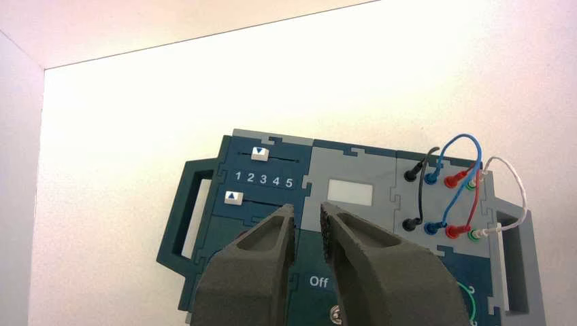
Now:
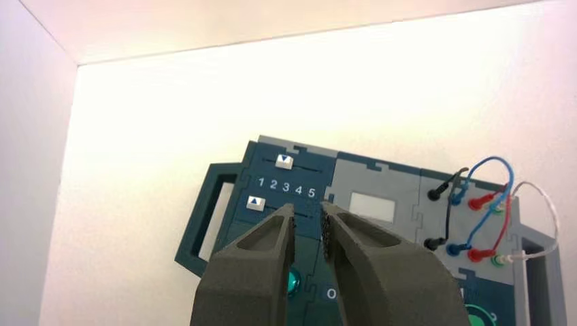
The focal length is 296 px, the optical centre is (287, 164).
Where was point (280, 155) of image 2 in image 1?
[255, 148]
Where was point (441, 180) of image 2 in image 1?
[416, 161]
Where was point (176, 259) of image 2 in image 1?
[158, 260]
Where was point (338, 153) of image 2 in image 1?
[314, 141]
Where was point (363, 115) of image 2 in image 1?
[339, 101]
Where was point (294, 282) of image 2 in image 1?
hidden
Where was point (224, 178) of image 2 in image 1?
[201, 174]
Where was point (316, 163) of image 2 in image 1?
[292, 153]
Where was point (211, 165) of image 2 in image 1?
[187, 162]
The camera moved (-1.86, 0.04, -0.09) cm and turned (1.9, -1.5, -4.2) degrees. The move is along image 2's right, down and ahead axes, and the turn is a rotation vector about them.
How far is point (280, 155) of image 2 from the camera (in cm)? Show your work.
In image 1: (255, 148)
Lens distortion: small
With the camera's turn undone = (255, 148) rotated by (-1.9, 1.5, 4.2) degrees = (264, 156)
Parallax in x = 264 - 280 = -16 px
Pixels from centre = 264 - 287 = -23 px
Depth = (focal length · move right - pixels from centre · move ahead) / parallax = (296 · (-1.86) - (-23) · (-0.09)) / (-16) = (-550.56 - 2.07) / (-16) = -552.63 / (-16) = 34.5 cm
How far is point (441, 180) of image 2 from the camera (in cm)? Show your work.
In image 1: (416, 161)
Lens distortion: small
With the camera's turn undone = (416, 161) rotated by (-1.9, 1.5, 4.2) degrees = (425, 181)
Parallax in x = 425 - 441 = -16 px
Pixels from centre = 425 - 287 = 138 px
Depth = (focal length · move right - pixels from centre · move ahead) / parallax = (296 · (-1.86) - 138 · (-0.09)) / (-16) = (-550.56 - (-12.42)) / (-16) = -538.14 / (-16) = 33.6 cm
